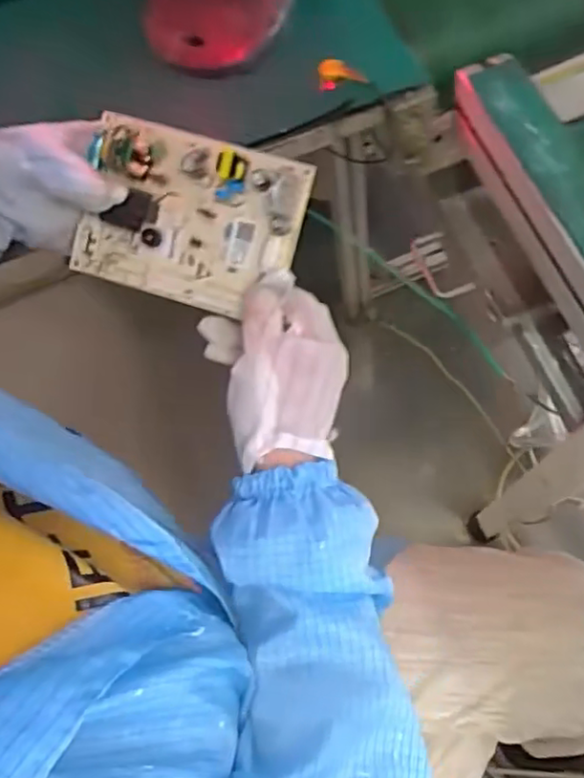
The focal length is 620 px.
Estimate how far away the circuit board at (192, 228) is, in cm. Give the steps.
Opposite edges: (88, 155), (305, 213)
Real size ≈ 13.8 cm
Apparent size = √((305 - 88)² + (213 - 155)²) = 225 px
Depth = focal length · real size / apparent size = 620 · 13.8 / 225 = 38.0 cm
